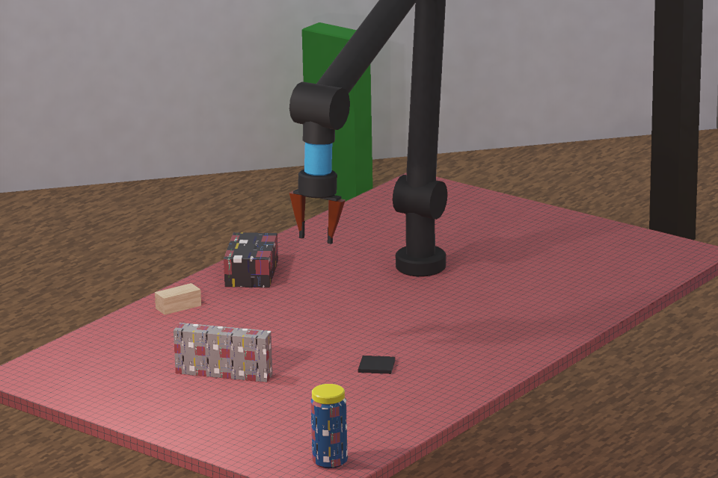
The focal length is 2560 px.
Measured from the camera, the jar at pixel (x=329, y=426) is 4.60 m away.
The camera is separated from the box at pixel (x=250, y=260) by 5.41 m.
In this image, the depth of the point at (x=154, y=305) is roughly 5.35 m.
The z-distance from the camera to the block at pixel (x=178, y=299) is 5.31 m.
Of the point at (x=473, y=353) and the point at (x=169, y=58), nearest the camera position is the point at (x=473, y=353).
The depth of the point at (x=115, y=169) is 7.78 m.
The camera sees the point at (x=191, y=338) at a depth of 4.99 m.
